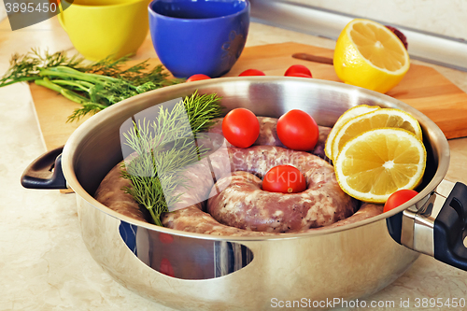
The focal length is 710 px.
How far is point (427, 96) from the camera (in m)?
0.65
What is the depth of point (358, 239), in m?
0.38
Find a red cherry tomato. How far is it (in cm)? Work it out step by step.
Location: (284, 180)
Edges: (262, 179), (305, 180)
Apparent span = √((305 − 262)² + (180 − 179)²) = 43 px
Real span ≈ 2.9 cm
Depth = focal length × real span / apparent span = 710 × 2.9 / 43 = 47.9 cm
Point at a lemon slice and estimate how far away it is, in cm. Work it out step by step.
Location: (380, 163)
Edges: (336, 177), (424, 149)
Apparent span = √((424 − 336)² + (177 − 149)²) = 92 px
Real span ≈ 6.1 cm
Depth = focal length × real span / apparent span = 710 × 6.1 / 92 = 47.1 cm
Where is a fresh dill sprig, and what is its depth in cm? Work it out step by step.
Location: (166, 151)
Edges: (137, 202), (199, 94)
Apparent span = √((199 − 137)² + (202 − 94)²) = 125 px
Real span ≈ 8.7 cm
Depth = focal length × real span / apparent span = 710 × 8.7 / 125 = 49.4 cm
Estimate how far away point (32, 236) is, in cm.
49.3
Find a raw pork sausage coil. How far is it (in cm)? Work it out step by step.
Location: (248, 195)
Edges: (94, 195), (380, 206)
Apparent span = √((380 − 94)² + (206 − 195)²) = 286 px
Real span ≈ 18.6 cm
Depth = focal length × real span / apparent span = 710 × 18.6 / 286 = 46.2 cm
